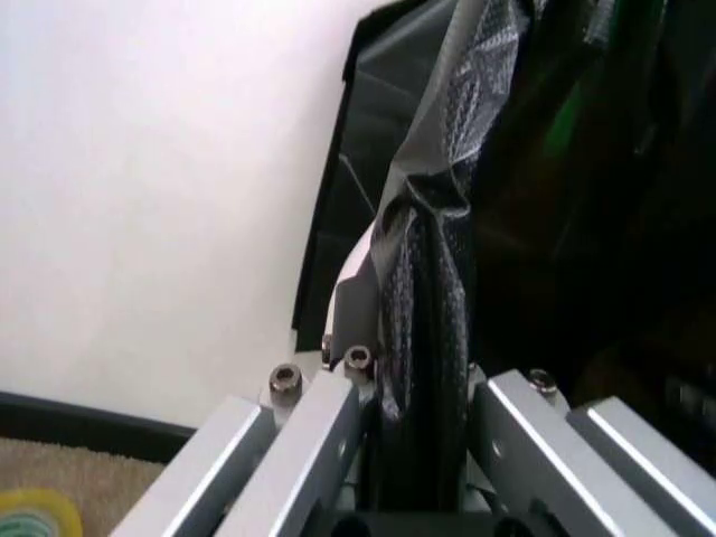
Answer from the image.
**Please report the distance between the lens and pixel column 52, row 45.**
0.318 m

**Next: pixel column 495, row 482 or pixel column 111, row 262, which is closer to the camera?**
pixel column 495, row 482

**Work out how far pixel column 50, row 192 is from the camera's viewpoint.**
0.356 m

**Where along the depth axis is pixel column 36, row 36, counting from the camera?**
0.314 m

